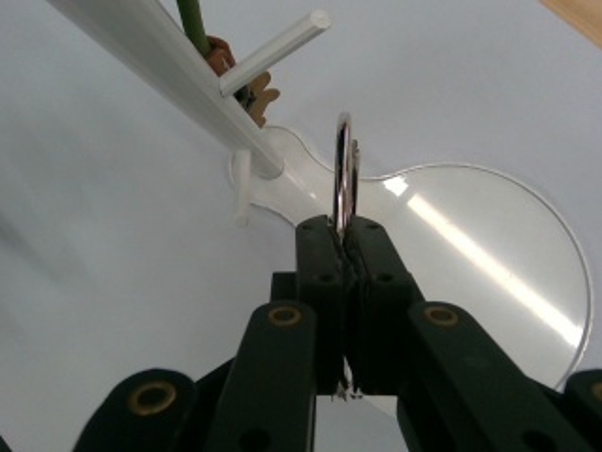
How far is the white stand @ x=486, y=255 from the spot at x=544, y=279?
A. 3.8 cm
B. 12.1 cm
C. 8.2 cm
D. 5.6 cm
A.

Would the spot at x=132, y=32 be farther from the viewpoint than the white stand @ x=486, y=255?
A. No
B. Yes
A.

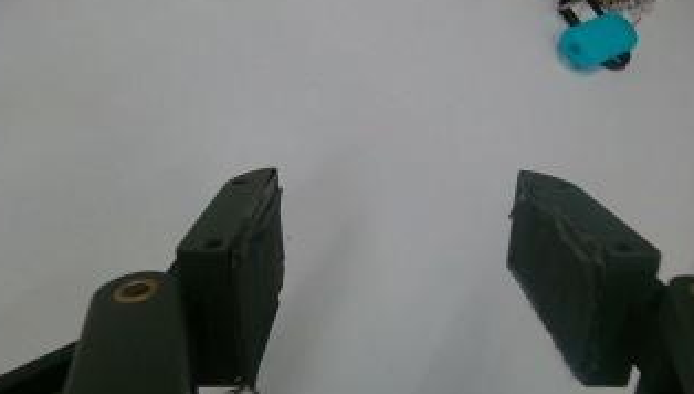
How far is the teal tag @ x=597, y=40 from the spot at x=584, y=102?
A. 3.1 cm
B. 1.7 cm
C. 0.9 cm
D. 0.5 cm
A.

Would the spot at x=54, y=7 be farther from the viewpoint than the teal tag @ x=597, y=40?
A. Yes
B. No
B.

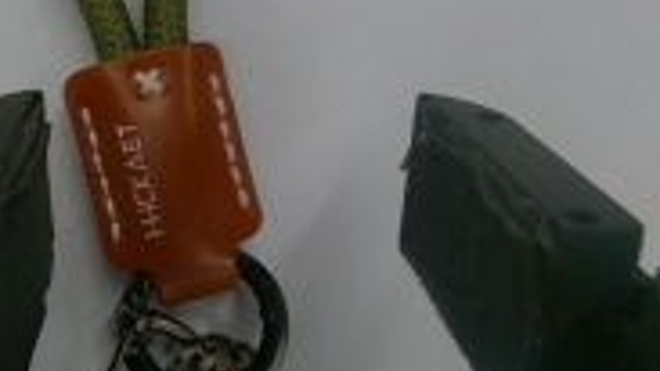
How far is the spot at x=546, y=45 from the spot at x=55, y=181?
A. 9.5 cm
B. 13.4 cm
A.

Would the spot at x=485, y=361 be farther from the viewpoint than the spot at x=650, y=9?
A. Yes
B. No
B.

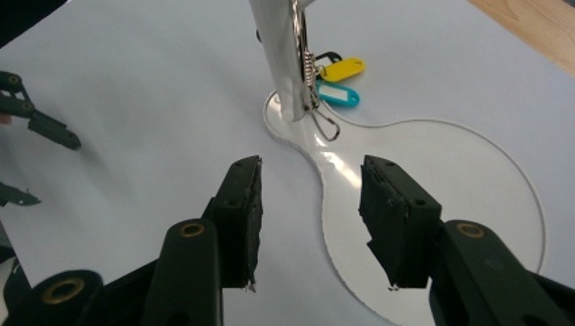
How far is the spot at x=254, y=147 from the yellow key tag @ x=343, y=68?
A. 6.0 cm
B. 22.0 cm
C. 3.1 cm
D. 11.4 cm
D.

